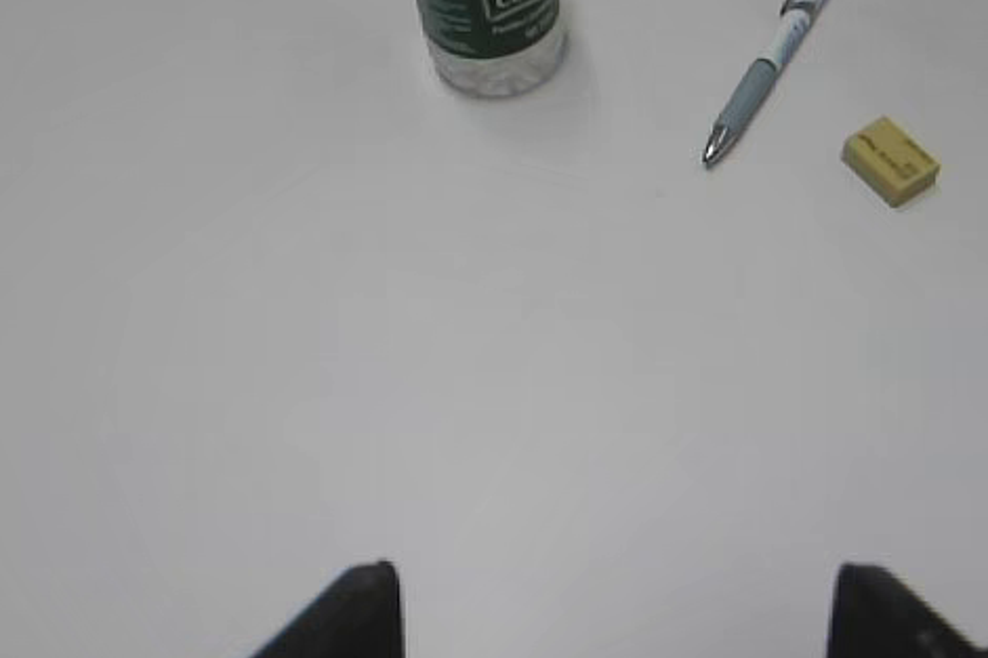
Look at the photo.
Jaw opening for the small yellow eraser block? 33 mm
From the camera, how far is the small yellow eraser block? 403 mm
